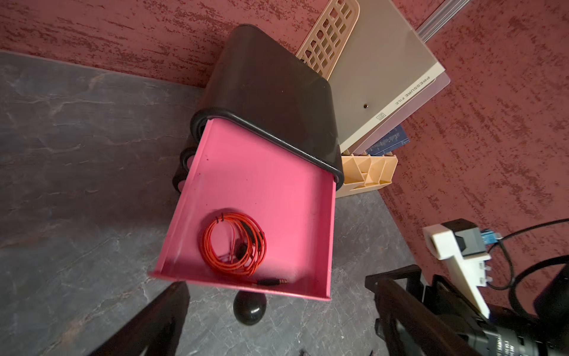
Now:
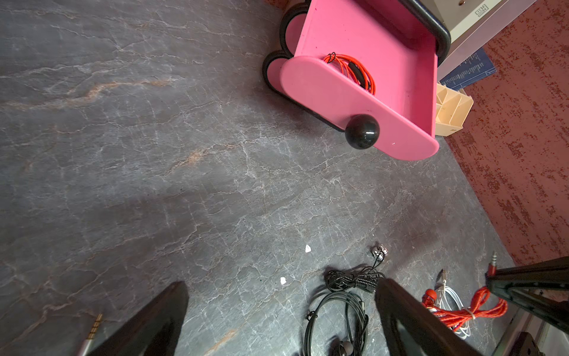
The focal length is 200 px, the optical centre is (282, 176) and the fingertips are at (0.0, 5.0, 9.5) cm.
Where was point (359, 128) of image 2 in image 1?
[244, 308]
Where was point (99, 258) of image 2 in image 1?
out of view
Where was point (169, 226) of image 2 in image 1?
out of view
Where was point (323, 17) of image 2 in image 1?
[216, 165]
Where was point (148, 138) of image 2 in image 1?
[2, 328]
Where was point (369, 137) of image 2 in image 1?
[255, 315]
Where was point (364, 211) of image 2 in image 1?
[290, 314]
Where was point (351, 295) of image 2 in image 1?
out of view
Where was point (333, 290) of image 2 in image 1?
out of view
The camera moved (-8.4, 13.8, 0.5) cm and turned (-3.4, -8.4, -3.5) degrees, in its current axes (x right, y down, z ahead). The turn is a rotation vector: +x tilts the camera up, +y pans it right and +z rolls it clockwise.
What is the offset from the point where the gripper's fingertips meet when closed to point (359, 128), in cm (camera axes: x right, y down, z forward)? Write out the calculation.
Same point in image 1: (244, 308)
Lens distortion: small
With the camera's turn undone = (244, 308) rotated by (3.4, 8.4, 3.5) degrees = (267, 288)
Parallax in y = 288 - 128 = 160 px
Pixels from centre = 288 - 176 = 112 px
Depth = (focal length · move down - pixels from centre · move ahead) / parallax = (200 · 13.8 - 112 · 0.5) / 160 = (2760 - 56) / 160 = 2704 / 160 = 16.9 cm
Right of the camera ≈ 6.5 cm
Down from the camera ≈ -3.8 cm
Offset = (right, down, depth) - fingertips = (6.5, -3.8, 16.9) - (0.0, 5.0, 9.5) = (6.5, -8.8, 7.4) cm
Between the fingers? no
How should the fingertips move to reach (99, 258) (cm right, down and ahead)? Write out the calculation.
Same point in image 1: out of view, so can't triangulate
Depth ≈ 15.9 cm
Right of the camera ≈ -14.6 cm
Down from the camera ≈ 6.1 cm
Offset = (right, down, depth) - fingertips = (-14.6, 6.1, 15.9) - (0.0, 5.0, 9.5) = (-14.6, 1.1, 6.4) cm
Between the fingers? no
